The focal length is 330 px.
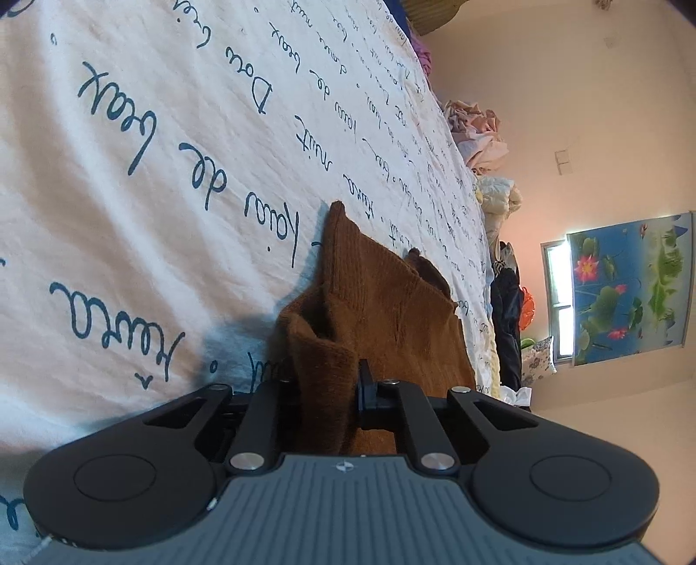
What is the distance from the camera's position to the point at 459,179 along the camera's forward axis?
688 mm

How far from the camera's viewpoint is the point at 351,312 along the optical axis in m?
0.162

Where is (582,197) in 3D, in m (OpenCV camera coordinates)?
(1.728, -0.680, 1.796)

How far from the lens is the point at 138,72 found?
0.244ft

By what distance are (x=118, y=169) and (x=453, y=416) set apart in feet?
0.398

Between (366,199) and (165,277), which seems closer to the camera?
(165,277)

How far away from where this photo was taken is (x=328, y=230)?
172 mm

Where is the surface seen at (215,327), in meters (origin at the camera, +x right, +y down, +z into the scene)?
(-0.042, 0.012, 0.102)

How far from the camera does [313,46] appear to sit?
0.199 metres

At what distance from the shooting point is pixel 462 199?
680 millimetres

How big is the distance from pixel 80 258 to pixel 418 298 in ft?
0.735

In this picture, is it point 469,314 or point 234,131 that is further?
point 469,314

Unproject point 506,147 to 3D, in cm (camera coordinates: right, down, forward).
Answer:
(64.3, -56.7, 107.2)

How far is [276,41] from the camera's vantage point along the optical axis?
15.3 centimetres

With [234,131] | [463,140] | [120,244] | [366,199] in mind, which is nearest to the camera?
[120,244]

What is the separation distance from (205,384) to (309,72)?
0.666 feet

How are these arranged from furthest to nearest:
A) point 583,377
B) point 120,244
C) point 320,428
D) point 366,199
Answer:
point 583,377, point 366,199, point 320,428, point 120,244

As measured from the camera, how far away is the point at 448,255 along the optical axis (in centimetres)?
49.2

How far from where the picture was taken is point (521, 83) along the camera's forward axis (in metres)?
1.643

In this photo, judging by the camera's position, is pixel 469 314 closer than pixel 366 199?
No

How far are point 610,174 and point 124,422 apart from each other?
8.763 feet

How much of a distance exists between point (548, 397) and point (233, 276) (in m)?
3.275

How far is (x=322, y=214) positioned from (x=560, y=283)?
2603 millimetres
